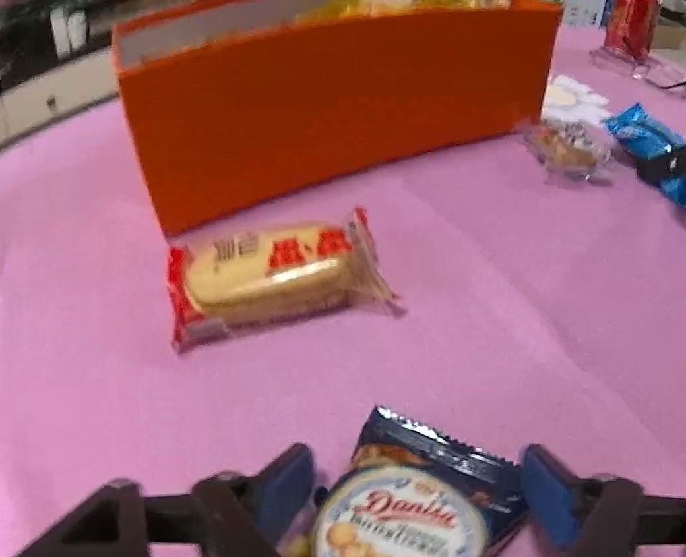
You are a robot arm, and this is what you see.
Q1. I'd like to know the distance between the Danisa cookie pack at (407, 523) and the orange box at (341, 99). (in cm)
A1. 22.6cm

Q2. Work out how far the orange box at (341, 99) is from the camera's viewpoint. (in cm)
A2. 26.9cm

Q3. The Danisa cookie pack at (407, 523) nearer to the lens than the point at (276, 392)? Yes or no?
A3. Yes

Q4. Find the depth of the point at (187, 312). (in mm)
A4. 208mm

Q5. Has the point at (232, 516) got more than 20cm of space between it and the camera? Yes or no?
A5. No

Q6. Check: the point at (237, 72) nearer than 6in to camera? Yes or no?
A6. No

